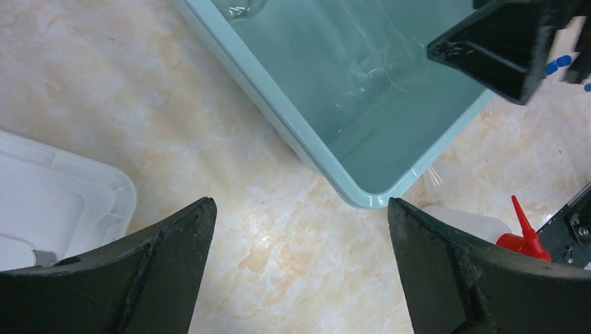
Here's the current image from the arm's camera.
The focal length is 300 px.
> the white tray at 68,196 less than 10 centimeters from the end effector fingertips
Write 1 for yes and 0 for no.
0
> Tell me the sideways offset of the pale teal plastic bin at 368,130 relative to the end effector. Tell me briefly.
Around 7.4 centimeters to the right.
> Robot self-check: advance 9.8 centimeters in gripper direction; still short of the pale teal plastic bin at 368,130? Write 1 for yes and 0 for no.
1
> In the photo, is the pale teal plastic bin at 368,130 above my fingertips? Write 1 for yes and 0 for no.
1.
